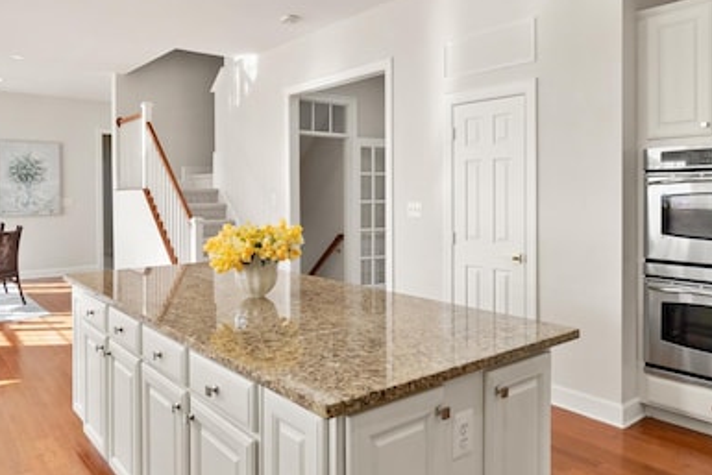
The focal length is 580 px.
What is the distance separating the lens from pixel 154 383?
220 centimetres

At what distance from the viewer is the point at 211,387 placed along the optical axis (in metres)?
1.79

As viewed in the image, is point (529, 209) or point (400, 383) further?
point (529, 209)

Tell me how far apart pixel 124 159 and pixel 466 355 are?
20.1ft

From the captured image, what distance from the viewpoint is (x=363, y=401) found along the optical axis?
4.58 feet

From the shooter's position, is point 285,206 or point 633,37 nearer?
point 633,37

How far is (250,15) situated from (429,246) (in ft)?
8.54

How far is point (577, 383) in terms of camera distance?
3.69 meters

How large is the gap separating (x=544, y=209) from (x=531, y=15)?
127cm

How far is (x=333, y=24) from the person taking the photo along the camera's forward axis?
17.5 feet

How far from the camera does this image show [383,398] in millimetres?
1445

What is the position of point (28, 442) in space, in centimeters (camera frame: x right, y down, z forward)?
(-181, 112, 322)

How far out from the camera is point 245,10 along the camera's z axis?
4.86 m

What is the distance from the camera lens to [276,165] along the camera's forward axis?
616cm

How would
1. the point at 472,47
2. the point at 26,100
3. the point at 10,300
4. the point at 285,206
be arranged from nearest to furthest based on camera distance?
1. the point at 472,47
2. the point at 285,206
3. the point at 10,300
4. the point at 26,100

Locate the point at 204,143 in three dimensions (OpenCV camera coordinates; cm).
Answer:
(-223, -139, 828)

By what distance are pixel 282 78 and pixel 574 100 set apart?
3.42 metres

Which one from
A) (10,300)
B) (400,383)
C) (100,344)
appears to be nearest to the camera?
(400,383)

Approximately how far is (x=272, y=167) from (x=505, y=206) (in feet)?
9.89

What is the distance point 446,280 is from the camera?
4.43 meters

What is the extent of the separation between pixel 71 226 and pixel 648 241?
28.7 ft

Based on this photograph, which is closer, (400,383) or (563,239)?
(400,383)

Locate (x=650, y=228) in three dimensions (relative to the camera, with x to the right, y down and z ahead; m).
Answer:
(1.70, -0.06, 3.42)
